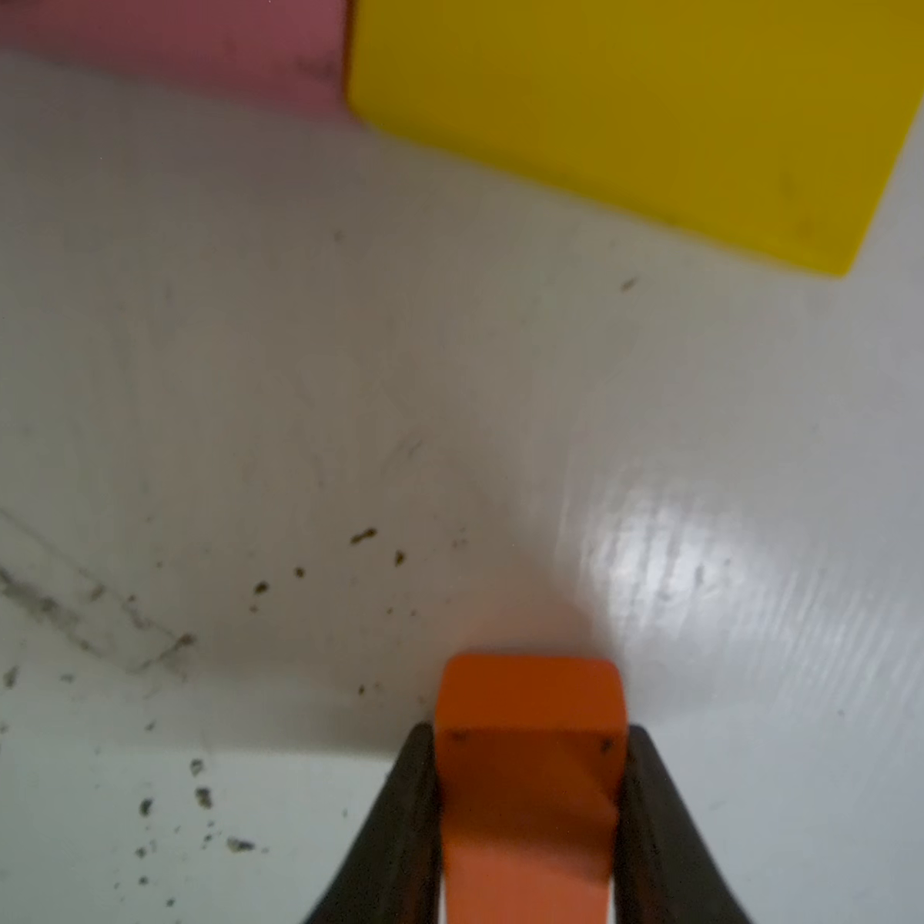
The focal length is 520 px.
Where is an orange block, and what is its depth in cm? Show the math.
Location: (529, 717)
Endpoints: (440, 789), (618, 789)
Size in pixels = 618 − 440 = 178 px
Actual size ≈ 2.7 cm
Depth = focal length × actual size / size in pixels = 520 × 2.7 / 178 = 7.9 cm
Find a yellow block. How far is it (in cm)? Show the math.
Location: (724, 117)
Endpoints: (409, 137), (904, 137)
Size in pixels = 904 − 409 = 495 px
Actual size ≈ 5.2 cm
Depth = focal length × actual size / size in pixels = 520 × 5.2 / 495 = 5.5 cm
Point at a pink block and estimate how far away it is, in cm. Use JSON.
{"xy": [252, 49], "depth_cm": 4.6}
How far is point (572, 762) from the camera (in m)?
0.08
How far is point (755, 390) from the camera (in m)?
0.08
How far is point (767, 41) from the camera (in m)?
0.05
